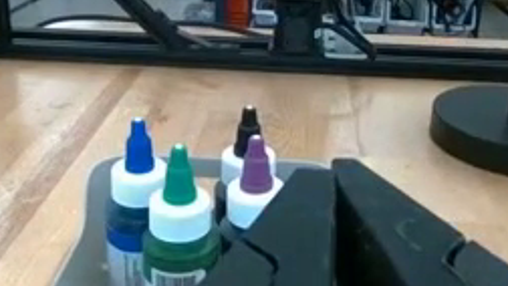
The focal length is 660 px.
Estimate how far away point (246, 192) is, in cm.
28.9
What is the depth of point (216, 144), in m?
0.57
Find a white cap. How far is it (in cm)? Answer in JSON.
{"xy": [176, 220], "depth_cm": 28.2}
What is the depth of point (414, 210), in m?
0.08
